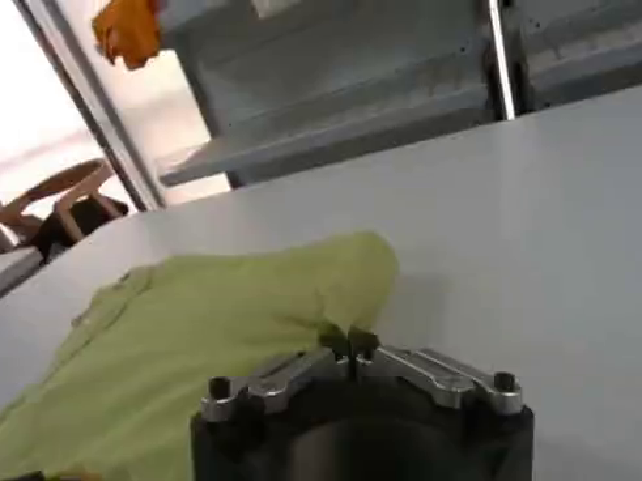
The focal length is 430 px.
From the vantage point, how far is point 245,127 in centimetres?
139.4

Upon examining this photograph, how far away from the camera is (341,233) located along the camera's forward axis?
37.6 centimetres

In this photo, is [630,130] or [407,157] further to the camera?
[407,157]

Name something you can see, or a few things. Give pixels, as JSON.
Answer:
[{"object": "T-shirt", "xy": [203, 340]}]

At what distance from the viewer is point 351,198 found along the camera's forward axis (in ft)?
1.431

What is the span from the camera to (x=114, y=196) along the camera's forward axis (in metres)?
2.205

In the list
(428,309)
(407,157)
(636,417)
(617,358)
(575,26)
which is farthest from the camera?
(575,26)

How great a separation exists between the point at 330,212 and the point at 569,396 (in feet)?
0.927

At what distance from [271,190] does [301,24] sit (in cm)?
91.9

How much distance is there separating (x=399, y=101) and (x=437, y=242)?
2.495 ft

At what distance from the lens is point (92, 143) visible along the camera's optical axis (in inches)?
83.80

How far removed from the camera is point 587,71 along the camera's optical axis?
79.2 cm

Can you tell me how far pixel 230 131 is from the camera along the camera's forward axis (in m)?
1.457

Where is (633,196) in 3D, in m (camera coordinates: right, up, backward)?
(0.199, 0.028, -0.267)

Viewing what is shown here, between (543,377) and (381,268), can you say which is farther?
(381,268)

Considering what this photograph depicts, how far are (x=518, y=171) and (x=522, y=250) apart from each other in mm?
115

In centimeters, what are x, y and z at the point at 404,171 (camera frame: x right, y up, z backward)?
(8.6, 7.0, -44.3)

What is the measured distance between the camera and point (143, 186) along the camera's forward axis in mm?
2147
